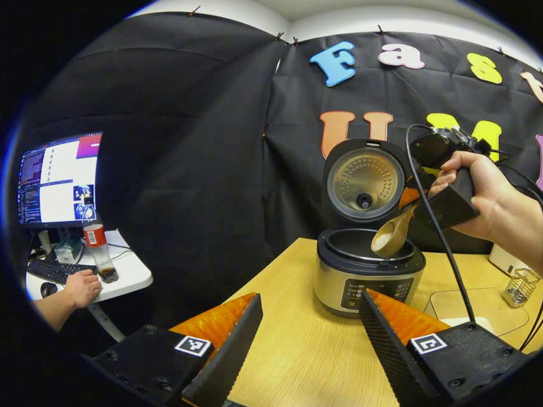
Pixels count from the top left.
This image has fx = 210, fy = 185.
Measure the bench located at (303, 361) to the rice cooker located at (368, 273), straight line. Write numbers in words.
nineteen centimetres
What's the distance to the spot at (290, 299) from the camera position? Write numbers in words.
thirty-nine centimetres
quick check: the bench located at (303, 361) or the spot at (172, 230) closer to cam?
the bench located at (303, 361)
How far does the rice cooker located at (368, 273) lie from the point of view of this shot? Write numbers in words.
twenty-seven centimetres
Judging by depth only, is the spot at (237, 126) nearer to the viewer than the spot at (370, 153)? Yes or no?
no
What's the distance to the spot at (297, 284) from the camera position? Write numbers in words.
forty-five centimetres
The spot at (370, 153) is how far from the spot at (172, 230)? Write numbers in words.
seventy-six centimetres
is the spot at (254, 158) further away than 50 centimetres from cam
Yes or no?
yes
